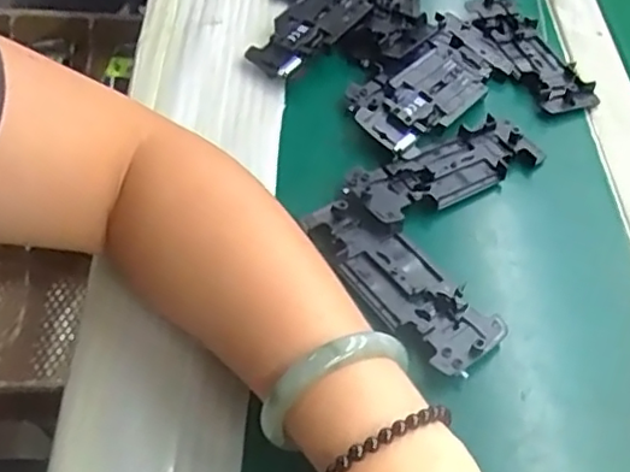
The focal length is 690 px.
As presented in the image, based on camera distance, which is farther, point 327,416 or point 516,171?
point 516,171

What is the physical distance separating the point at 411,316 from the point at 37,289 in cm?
41.1

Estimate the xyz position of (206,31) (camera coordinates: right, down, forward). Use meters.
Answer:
(-0.072, -0.141, 0.499)

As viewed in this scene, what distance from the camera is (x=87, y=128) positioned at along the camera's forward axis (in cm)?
32.5

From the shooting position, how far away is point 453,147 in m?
0.423

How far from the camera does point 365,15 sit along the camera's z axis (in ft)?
1.569

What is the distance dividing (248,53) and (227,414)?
252 millimetres

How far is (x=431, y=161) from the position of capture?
0.416 metres

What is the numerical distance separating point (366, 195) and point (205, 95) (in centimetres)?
14.0

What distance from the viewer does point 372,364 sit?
0.890 feet

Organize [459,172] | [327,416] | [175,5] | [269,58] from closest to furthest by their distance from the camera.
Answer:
1. [327,416]
2. [459,172]
3. [269,58]
4. [175,5]

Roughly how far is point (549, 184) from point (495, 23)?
0.492 feet

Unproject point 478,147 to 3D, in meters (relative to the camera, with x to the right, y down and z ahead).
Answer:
(0.103, -0.056, 0.422)

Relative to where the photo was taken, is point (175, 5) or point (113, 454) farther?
point (175, 5)

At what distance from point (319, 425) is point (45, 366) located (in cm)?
42.3

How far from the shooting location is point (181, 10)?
0.521 m

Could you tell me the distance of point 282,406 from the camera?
0.269 m

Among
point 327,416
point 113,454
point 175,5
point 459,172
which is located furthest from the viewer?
point 175,5

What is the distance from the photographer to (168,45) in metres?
0.489

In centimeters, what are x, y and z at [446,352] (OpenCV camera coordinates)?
(6.5, 5.7, 33.3)

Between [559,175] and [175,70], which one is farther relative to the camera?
[175,70]

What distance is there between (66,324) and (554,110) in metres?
0.448

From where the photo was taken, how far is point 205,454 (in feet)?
1.039
